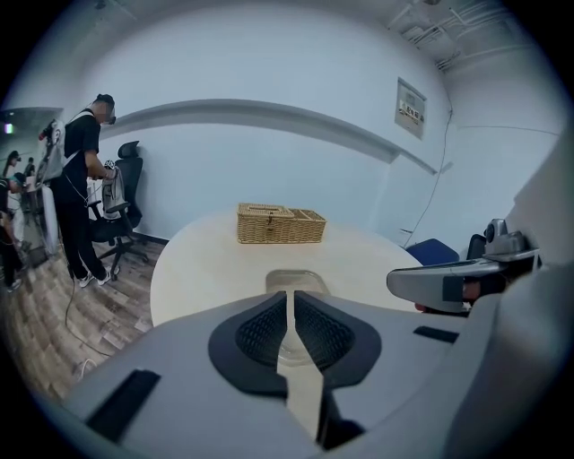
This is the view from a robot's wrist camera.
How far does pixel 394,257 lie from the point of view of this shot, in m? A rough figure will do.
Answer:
0.47 meters
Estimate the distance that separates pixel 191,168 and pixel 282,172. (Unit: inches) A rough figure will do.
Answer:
33 inches
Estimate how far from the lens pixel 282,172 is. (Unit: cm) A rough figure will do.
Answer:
111 centimeters
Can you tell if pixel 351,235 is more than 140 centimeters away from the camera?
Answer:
no
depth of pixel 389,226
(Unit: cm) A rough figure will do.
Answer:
132 centimeters
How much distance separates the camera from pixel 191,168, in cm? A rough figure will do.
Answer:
101 centimeters
